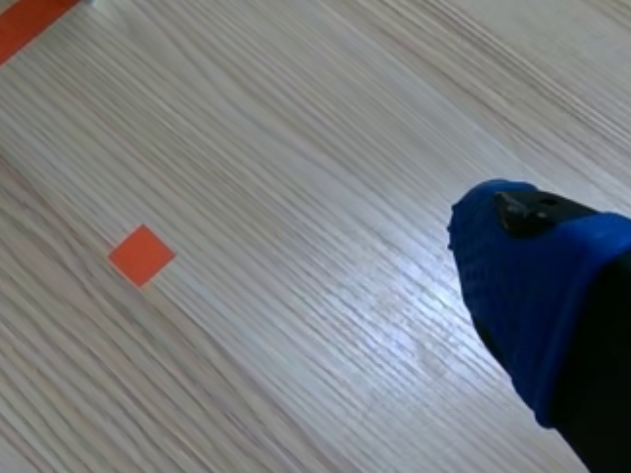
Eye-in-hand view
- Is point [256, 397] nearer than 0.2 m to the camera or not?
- No.
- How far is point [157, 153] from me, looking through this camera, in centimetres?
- 32.1 cm.
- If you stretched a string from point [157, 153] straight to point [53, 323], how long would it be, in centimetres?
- 8.3 cm.
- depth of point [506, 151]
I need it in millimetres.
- 354 mm.
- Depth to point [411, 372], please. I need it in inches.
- 12.3 in.
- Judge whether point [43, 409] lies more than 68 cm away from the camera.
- No.
